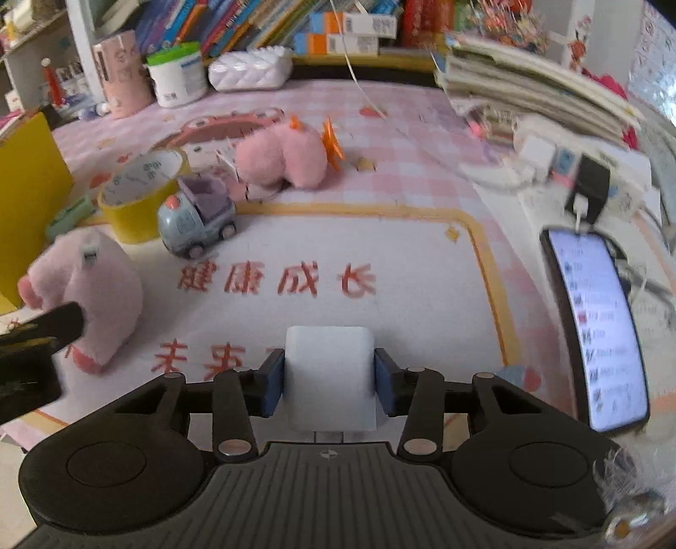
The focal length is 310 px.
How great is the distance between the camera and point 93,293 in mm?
137

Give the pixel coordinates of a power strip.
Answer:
(622, 201)

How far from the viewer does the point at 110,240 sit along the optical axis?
15.9cm

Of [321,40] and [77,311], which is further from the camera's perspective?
[321,40]

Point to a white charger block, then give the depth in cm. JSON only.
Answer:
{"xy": [329, 371], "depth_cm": 12.7}

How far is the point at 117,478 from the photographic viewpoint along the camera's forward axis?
40 mm

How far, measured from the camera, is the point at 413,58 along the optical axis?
0.442 meters

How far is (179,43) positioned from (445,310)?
0.678 m

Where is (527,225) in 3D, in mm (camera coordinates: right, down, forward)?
(180, -49, 239)

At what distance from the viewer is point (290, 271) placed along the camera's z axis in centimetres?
21.4

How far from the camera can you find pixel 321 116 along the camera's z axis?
0.363 meters

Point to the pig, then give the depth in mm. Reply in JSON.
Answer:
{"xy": [90, 291], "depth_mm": 135}

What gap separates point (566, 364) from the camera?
0.533 ft

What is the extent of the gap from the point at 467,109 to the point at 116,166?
1.472 feet

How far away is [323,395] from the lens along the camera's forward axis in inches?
4.88

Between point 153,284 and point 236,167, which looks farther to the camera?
point 236,167

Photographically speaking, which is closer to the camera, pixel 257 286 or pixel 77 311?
pixel 77 311

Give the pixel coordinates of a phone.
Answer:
(597, 328)

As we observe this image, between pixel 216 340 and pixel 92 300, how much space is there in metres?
0.080

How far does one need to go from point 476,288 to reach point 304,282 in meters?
0.119

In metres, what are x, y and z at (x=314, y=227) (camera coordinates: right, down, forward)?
(-0.009, -0.040, 0.239)
